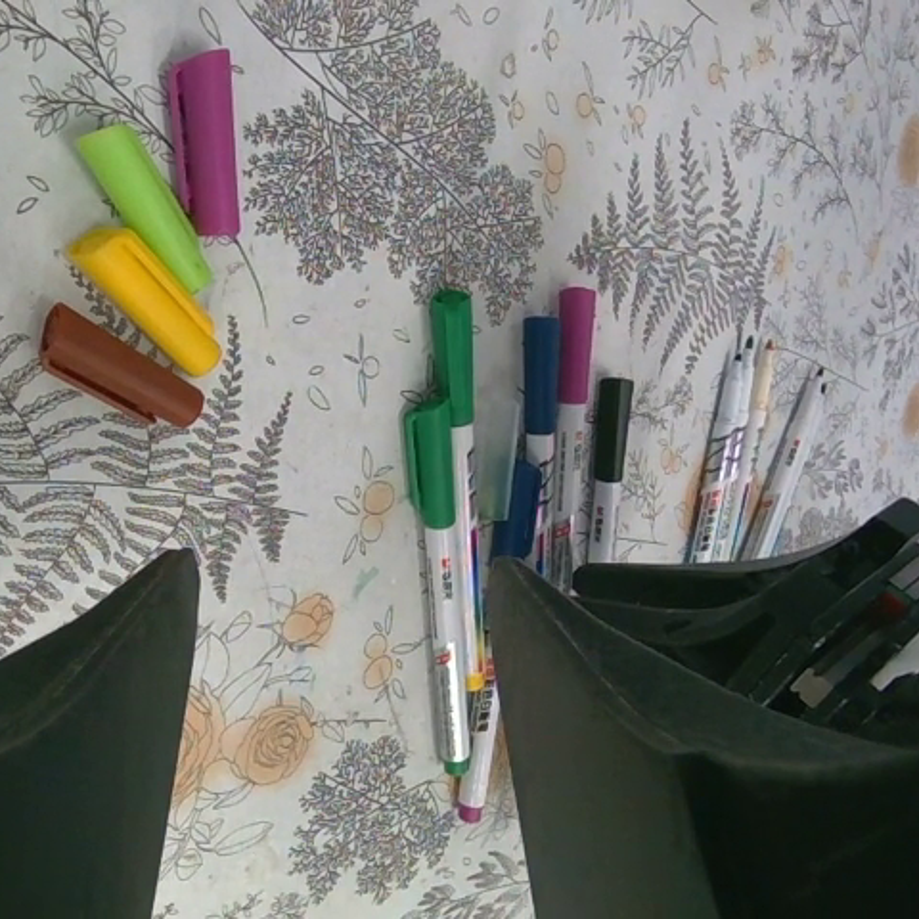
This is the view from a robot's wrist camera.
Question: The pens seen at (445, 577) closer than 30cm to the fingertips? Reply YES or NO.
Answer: YES

